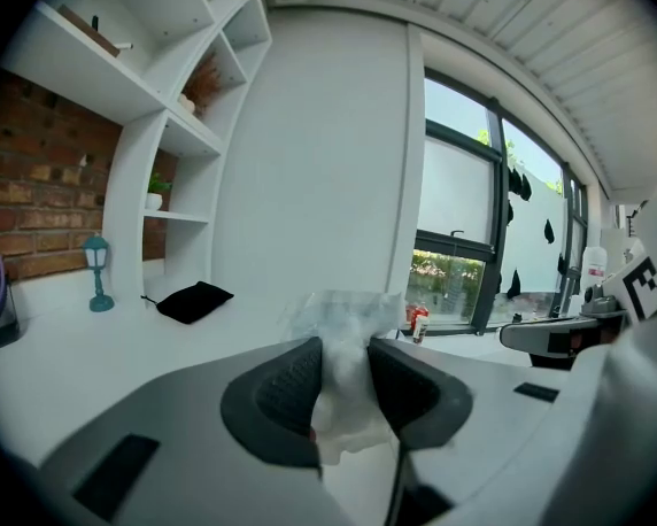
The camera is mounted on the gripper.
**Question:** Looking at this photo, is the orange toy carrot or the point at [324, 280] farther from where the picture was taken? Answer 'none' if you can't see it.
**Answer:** none

